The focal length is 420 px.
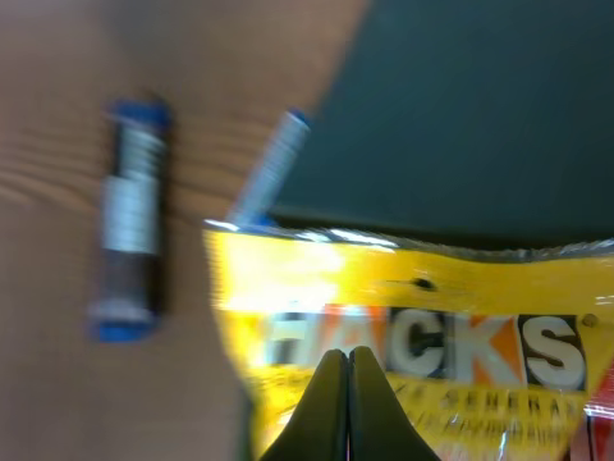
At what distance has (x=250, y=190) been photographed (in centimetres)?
24.2

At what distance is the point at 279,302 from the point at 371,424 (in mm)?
75

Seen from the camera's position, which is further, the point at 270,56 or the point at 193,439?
the point at 270,56

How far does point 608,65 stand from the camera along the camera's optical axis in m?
0.174

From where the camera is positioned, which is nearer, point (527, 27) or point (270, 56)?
point (527, 27)

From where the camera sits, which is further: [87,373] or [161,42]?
[161,42]

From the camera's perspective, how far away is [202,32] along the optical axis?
0.282 m

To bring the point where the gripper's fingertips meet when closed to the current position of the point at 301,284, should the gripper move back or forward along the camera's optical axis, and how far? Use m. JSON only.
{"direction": "forward", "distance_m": 0.038}

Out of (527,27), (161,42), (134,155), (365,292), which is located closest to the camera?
(365,292)

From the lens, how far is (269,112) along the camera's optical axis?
0.813 ft

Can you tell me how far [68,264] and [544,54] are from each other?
0.306m

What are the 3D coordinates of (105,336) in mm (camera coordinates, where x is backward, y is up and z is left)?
(-233, -57, 108)

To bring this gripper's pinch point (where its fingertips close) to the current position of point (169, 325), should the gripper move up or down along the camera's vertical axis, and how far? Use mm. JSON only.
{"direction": "down", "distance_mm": 20}

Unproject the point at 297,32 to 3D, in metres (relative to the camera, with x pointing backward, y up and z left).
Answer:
(-0.252, 0.120, 0.005)

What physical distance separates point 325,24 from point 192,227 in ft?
0.471

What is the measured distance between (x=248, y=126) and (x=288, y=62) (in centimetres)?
4.5

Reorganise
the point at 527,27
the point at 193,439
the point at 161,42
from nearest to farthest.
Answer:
the point at 527,27 < the point at 193,439 < the point at 161,42

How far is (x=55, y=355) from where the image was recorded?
0.275 metres

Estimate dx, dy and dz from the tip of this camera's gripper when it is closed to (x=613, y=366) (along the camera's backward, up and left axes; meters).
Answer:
(-0.022, -0.006, -0.084)

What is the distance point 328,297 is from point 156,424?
16.1cm

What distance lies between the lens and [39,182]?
31.5 centimetres

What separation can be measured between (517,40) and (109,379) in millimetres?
290

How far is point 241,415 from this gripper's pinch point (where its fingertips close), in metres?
0.142

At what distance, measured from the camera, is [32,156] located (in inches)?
12.77

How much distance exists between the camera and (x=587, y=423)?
115 millimetres

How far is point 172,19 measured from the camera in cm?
29.6

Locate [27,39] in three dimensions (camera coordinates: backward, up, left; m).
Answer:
(-0.358, 0.157, 0.228)
